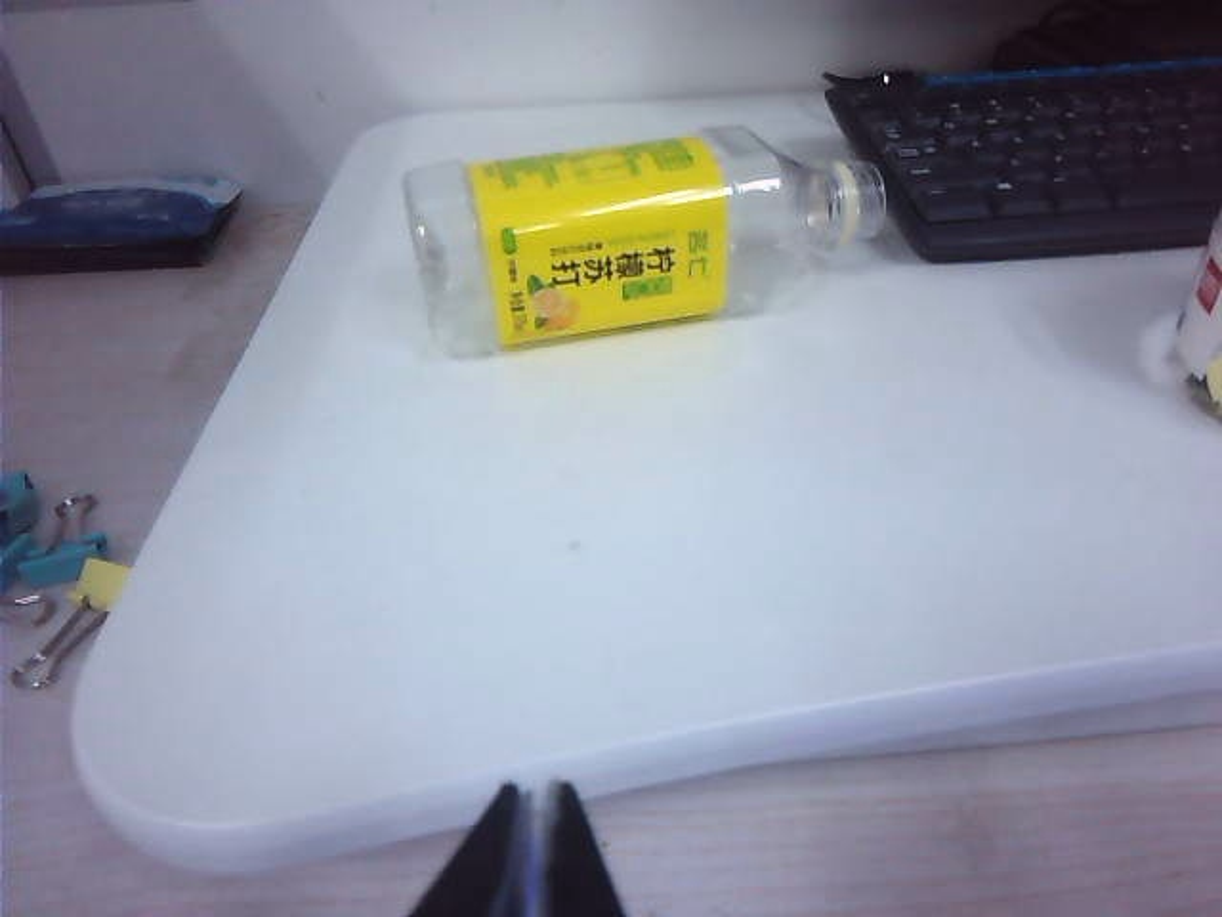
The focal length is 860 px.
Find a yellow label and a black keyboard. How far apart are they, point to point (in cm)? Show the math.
Yellow label: at (604, 237), depth: about 29.2 cm
Black keyboard: at (1066, 161), depth: about 36.9 cm
Difference across the image: about 20.0 cm
Depth difference = 36.9 - 29.2 = 7.7 cm
Distance = sqrt(difference across the image^2 + depth difference^2) = sqrt(20.0^2 + 7.7^2) = 21.4 cm
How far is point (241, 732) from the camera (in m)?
0.198
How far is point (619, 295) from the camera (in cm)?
30.7
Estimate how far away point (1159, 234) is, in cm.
34.9
